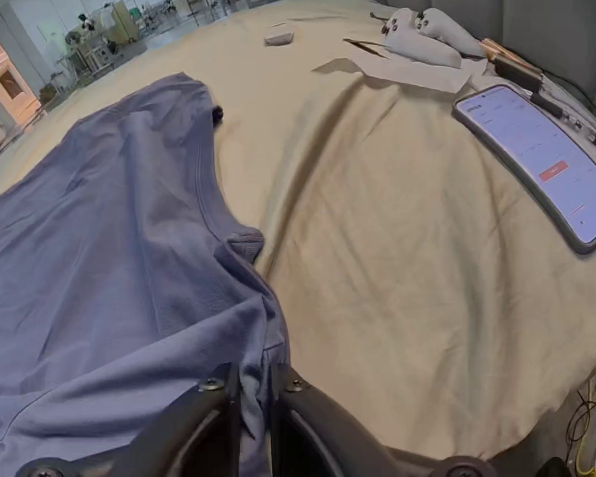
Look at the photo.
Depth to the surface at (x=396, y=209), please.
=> ~6.4 inches.
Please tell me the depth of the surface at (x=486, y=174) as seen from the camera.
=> ~6.6 inches.
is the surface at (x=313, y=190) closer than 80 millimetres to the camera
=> No.
